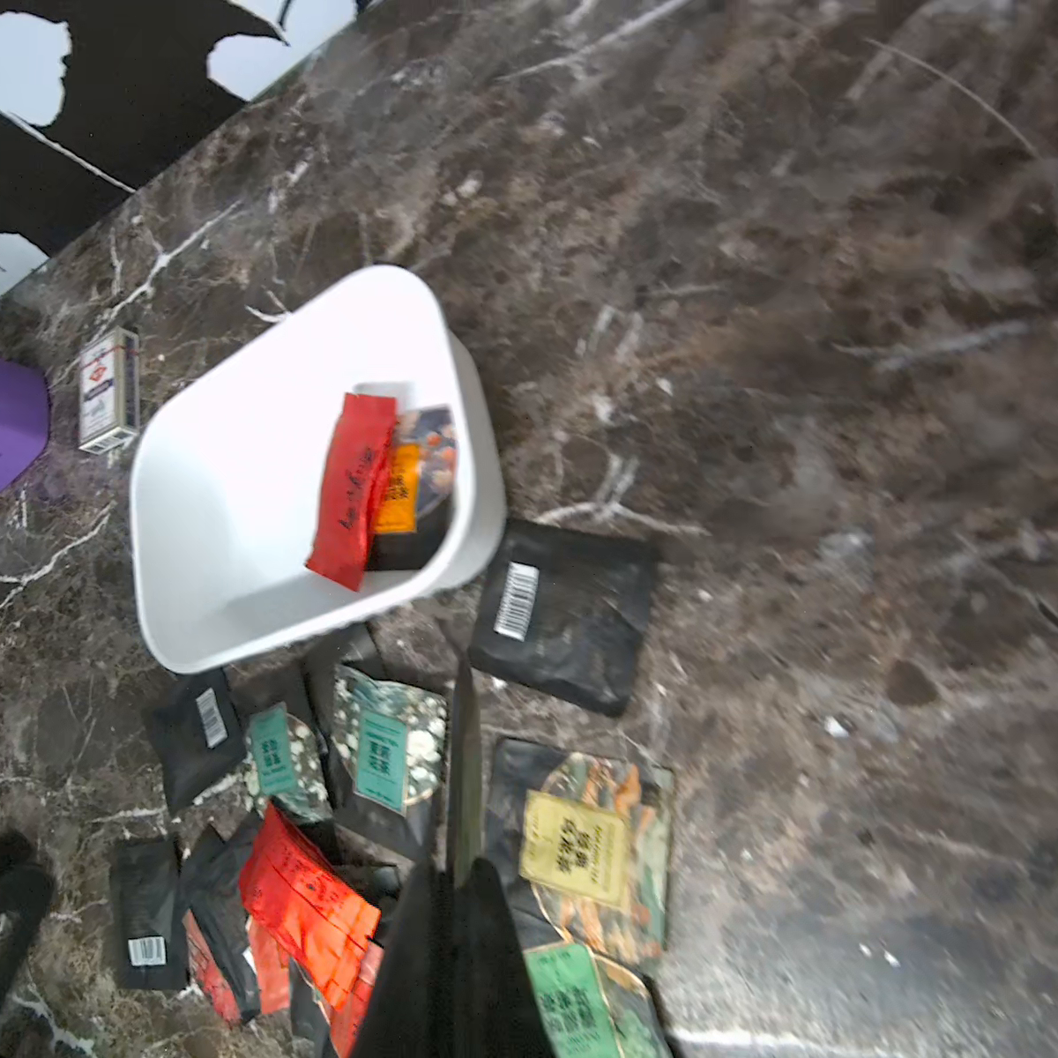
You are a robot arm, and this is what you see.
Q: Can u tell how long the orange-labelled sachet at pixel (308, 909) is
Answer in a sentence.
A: The true length of the orange-labelled sachet at pixel (308, 909), not its pixel size, is 91 millimeters.
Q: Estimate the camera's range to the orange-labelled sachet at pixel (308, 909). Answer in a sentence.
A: The distance between the lens and the orange-labelled sachet at pixel (308, 909) is 329 millimeters.
